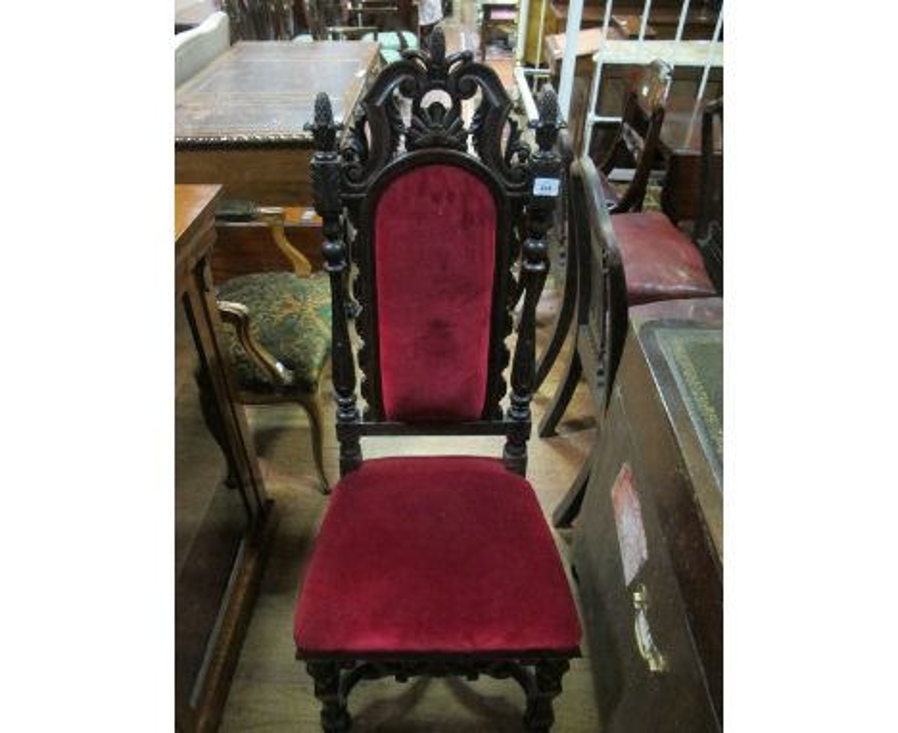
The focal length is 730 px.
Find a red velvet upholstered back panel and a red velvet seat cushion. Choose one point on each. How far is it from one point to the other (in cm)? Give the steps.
Red velvet upholstered back panel: at (434, 292), depth ≈ 130.3 cm
Red velvet seat cushion: at (434, 565), depth ≈ 126.2 cm
Difference in the image plane ≈ 47.8 cm
Depth difference = 130.3 - 126.2 = 4.1 cm
Distance = √(difference in the image plane² + depth difference²) = √(47.8² + 4.1²) = 48.0 cm
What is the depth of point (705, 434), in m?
1.118
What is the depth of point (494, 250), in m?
1.275
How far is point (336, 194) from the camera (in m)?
1.207
